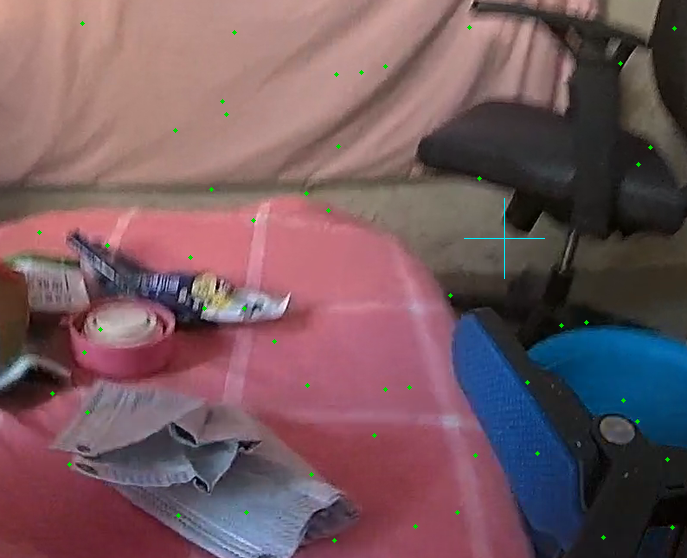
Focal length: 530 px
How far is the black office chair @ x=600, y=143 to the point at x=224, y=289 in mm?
490

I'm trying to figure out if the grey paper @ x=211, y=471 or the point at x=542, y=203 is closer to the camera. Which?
grey paper @ x=211, y=471

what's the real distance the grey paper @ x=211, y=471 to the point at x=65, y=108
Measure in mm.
1194

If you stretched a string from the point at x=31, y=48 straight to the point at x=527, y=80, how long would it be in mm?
1181

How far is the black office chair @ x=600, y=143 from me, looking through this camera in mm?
571

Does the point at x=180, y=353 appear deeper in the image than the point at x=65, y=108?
no

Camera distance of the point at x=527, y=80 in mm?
1148

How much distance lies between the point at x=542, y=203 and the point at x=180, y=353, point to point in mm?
607

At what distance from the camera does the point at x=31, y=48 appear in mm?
989

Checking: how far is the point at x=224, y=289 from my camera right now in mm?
306

